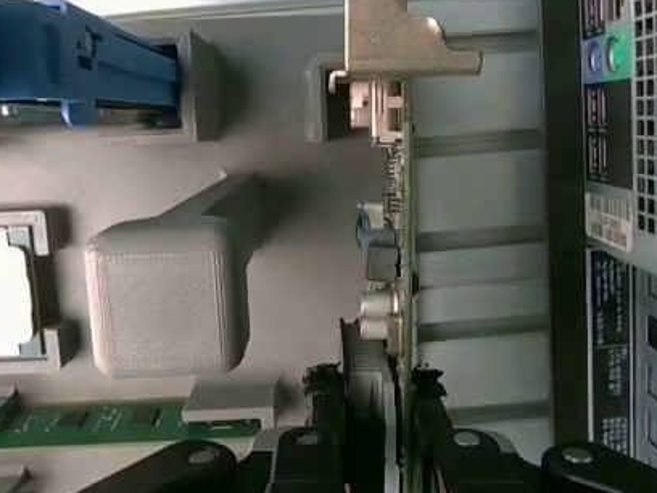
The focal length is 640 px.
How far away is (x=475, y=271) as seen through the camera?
26.9cm

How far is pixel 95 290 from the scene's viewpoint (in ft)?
0.389

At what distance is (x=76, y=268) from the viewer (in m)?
0.260

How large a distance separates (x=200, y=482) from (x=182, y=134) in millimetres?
141

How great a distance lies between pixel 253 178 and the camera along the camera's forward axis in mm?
250

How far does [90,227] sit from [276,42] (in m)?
0.105

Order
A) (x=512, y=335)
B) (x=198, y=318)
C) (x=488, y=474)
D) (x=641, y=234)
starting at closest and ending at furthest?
(x=488, y=474), (x=198, y=318), (x=641, y=234), (x=512, y=335)

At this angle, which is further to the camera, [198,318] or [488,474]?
[198,318]

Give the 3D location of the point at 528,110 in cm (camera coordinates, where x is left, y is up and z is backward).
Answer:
(-8.2, 5.6, -25.4)

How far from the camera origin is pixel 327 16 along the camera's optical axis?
0.240 meters

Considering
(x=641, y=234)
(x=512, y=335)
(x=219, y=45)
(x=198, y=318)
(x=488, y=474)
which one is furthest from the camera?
(x=512, y=335)

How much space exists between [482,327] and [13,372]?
193 millimetres

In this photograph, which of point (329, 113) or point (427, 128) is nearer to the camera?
point (329, 113)

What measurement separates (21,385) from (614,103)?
0.840 feet

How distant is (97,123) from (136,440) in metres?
0.130

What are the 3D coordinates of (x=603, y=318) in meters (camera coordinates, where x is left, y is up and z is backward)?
(-0.111, -0.029, -0.256)

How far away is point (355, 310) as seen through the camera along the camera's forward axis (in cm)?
26.5

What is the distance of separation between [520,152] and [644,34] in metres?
0.076

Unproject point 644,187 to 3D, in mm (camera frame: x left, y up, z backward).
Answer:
(-103, 19, -202)

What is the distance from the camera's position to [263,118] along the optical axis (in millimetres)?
249

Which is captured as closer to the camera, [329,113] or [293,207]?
[329,113]

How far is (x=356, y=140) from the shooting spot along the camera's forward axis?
0.250 meters

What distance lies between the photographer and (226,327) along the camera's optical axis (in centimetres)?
12.1
